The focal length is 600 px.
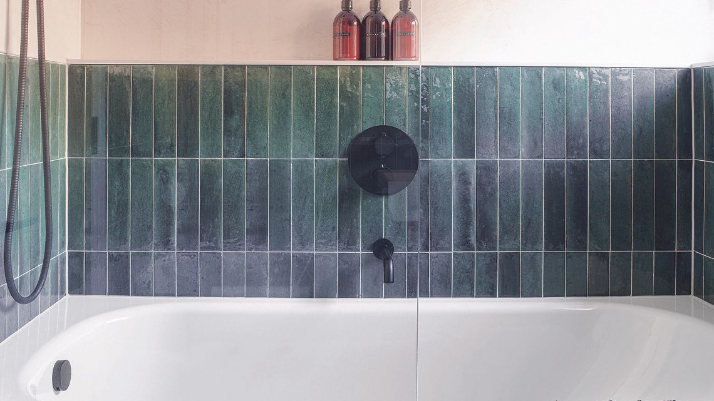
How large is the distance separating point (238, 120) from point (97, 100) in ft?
1.08

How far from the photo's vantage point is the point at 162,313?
1463 millimetres

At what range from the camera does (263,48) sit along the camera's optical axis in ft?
4.77

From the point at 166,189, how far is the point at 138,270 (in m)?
0.21

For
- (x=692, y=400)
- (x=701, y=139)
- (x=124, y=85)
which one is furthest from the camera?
(x=701, y=139)

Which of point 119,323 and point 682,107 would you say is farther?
point 682,107

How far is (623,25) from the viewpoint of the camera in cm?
228

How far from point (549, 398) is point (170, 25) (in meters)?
1.67

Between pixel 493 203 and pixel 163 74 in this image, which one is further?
pixel 493 203

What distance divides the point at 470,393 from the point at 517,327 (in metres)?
0.31

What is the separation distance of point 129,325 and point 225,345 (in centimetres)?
23

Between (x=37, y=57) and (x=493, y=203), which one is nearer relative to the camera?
(x=37, y=57)

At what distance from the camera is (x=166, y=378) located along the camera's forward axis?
1442 mm

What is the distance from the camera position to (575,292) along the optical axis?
88.4 inches

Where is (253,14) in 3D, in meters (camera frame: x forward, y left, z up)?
(1.45, 0.25, 0.45)

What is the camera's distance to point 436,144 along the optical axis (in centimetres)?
219

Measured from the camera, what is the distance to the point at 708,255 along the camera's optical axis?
2.15 meters

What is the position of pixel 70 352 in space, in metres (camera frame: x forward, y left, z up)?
(1.50, 0.71, -0.38)

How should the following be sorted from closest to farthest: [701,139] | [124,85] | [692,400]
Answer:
[124,85]
[692,400]
[701,139]

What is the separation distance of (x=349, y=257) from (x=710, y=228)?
1466mm

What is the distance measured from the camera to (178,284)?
4.73ft

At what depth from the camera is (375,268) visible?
4.80 ft

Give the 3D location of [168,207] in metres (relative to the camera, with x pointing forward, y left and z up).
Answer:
(1.43, 0.44, -0.02)
